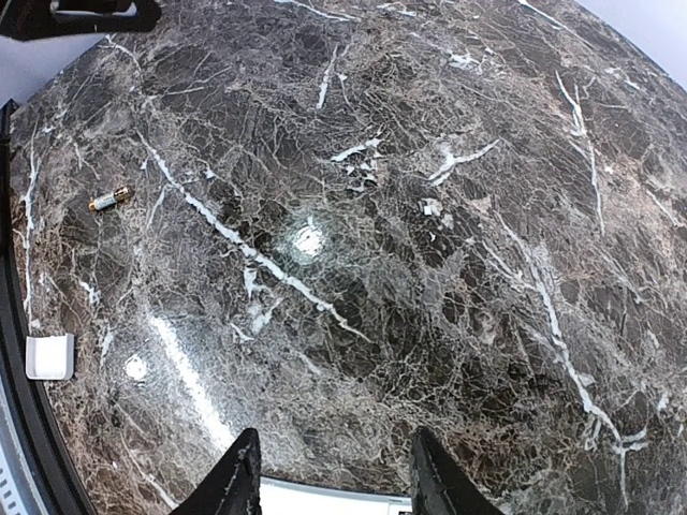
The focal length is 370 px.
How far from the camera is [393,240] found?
0.771 ft

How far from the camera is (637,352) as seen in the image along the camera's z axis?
0.187m

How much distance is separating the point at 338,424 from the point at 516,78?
1.026 ft

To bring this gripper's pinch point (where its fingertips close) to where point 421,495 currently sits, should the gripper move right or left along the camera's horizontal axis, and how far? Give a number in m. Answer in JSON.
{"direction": "right", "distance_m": 0.022}

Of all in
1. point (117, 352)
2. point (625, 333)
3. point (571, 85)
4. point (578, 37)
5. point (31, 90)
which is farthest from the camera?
point (31, 90)

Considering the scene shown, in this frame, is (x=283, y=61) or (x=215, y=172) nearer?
(x=215, y=172)

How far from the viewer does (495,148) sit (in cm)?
25.1

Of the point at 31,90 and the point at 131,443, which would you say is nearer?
the point at 131,443

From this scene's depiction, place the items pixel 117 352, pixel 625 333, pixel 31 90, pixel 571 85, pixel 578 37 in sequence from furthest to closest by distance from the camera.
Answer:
pixel 31 90
pixel 578 37
pixel 571 85
pixel 117 352
pixel 625 333

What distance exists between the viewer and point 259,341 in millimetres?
222

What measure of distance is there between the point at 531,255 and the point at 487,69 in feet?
0.588

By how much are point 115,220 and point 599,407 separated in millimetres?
385

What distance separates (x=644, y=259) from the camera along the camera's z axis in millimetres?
207

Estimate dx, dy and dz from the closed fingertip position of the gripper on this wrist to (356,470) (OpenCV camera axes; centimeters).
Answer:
(1.3, 7.1, 9.5)

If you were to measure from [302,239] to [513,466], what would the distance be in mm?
198

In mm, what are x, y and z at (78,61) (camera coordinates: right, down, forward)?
(-359, -277, 381)

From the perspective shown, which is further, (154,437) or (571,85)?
(571,85)

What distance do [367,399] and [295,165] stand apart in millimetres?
169

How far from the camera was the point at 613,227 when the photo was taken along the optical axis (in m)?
0.219

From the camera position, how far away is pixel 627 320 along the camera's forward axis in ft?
0.641

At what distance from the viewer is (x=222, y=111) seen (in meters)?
0.294

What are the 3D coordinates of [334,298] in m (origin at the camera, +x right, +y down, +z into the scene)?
(0.001, 0.025, 0.227)

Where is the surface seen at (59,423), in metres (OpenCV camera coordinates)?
(-0.216, 0.130, 0.214)

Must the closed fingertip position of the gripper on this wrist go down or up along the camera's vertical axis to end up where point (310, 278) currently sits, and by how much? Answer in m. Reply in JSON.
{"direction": "up", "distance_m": 0.039}

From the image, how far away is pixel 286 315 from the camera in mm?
226

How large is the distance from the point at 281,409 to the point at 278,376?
0.067ft

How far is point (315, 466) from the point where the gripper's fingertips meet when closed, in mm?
121
